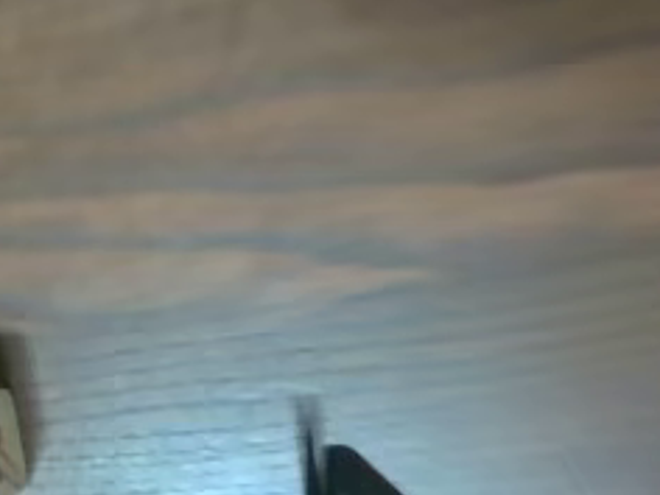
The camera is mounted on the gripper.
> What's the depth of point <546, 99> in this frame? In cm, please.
23.1 centimetres
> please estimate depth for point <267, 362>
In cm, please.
23.9 centimetres
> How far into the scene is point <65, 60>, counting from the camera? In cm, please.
23.4 centimetres
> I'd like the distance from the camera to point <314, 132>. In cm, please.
23.3 centimetres
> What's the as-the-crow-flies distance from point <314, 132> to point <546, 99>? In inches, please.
2.1 inches
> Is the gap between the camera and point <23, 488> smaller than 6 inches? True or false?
false
